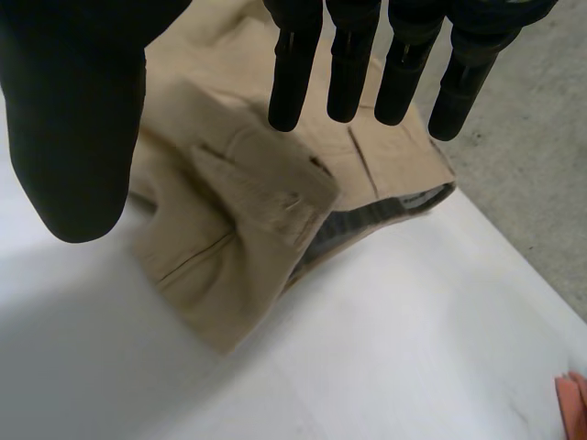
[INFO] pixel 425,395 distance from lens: 236 mm
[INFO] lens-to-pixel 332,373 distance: 204 mm
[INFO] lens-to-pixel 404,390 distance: 230 mm
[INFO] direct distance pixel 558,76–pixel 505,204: 195 mm
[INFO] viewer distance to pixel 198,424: 152 mm
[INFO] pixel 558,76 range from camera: 507 mm
